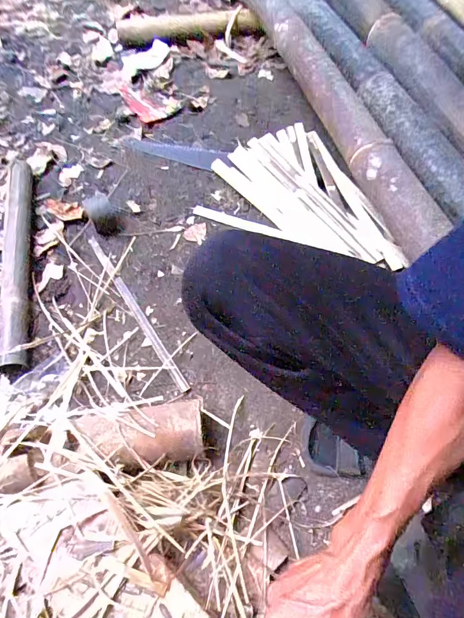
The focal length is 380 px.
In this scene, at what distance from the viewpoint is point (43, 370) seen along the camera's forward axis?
24.85 inches

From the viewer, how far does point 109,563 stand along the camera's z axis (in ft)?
1.498

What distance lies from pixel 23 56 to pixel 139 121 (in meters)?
0.497

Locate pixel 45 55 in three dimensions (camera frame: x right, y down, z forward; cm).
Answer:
(-55.3, -75.4, 113.6)

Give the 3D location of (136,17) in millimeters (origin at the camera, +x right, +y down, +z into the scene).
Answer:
(-306, -932, 1225)

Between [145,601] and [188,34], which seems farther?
[188,34]

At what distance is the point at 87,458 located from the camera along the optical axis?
511 millimetres

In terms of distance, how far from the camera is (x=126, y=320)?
0.696 metres

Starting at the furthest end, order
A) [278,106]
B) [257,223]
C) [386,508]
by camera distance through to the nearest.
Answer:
[278,106], [257,223], [386,508]

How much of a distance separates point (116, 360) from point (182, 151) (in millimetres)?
545

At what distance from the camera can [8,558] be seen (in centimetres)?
48.9

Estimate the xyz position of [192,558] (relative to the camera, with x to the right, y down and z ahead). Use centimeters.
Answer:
(-5.4, 33.5, 51.5)

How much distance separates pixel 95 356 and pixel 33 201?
1.347 feet

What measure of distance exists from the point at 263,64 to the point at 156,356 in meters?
0.895

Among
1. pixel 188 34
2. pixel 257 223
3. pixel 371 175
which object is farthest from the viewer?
pixel 188 34

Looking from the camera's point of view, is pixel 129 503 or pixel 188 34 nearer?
pixel 129 503

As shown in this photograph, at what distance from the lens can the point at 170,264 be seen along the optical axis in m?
0.764

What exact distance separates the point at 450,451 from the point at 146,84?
3.660ft

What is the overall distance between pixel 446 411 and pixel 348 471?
27.0 cm

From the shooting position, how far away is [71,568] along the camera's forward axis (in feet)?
1.510

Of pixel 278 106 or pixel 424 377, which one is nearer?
pixel 424 377

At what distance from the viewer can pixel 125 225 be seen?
0.809m

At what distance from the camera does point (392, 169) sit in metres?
0.696
